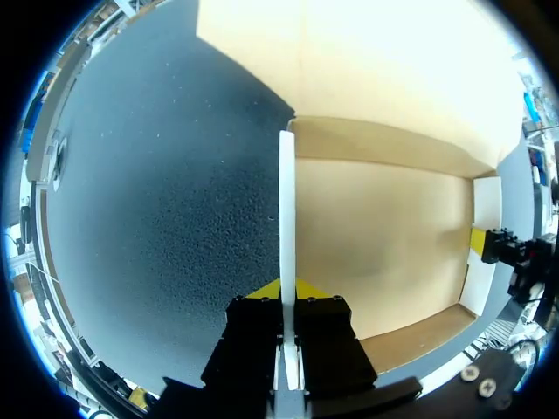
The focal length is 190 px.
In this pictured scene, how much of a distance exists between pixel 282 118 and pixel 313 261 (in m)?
0.09

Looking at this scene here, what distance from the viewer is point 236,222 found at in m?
0.11

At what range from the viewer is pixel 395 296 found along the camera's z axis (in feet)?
0.36

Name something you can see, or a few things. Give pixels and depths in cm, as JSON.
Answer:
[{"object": "open box", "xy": [384, 236], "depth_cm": 10.7}]

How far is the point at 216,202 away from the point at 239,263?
0.133 feet

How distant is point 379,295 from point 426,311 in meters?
0.07

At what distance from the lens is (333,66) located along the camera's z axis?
4.00 inches

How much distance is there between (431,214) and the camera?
0.11m

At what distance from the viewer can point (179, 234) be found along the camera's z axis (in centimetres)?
10.9

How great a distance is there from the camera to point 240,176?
107mm

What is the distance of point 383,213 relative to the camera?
10.6cm

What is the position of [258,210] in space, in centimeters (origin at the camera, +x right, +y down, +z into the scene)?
(-1.7, -0.3, 10.9)

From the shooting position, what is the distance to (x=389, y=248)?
10.8 cm

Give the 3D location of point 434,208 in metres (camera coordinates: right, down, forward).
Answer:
(0.112, -0.006, 0.107)

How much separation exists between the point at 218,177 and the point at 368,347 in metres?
0.17
